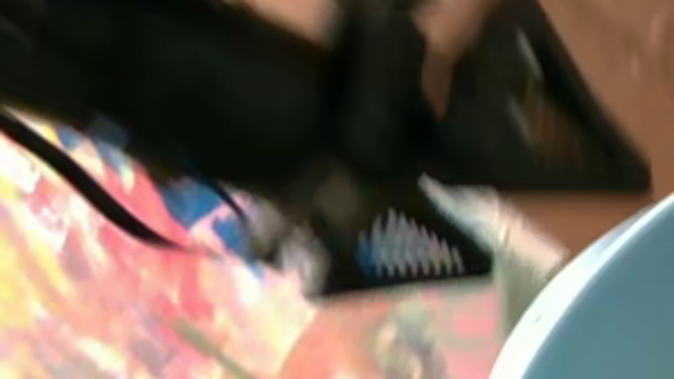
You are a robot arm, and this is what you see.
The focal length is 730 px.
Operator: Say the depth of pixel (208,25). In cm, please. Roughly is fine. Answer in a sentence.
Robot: From the viewpoint of this photo, pixel (208,25) is 22 centimeters away.
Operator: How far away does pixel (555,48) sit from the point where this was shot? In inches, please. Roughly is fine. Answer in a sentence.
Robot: The z-distance from the camera to pixel (555,48) is 8 inches.
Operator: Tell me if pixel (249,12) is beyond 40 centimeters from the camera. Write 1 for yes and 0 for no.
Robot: 0
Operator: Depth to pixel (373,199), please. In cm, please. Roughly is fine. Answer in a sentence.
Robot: In camera coordinates, pixel (373,199) has a depth of 22 centimeters.
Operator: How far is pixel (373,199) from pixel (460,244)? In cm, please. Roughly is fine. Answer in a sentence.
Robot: The straight-line distance between pixel (373,199) and pixel (460,244) is 9 centimeters.
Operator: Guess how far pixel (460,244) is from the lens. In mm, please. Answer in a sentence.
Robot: The distance between the lens and pixel (460,244) is 302 millimeters.
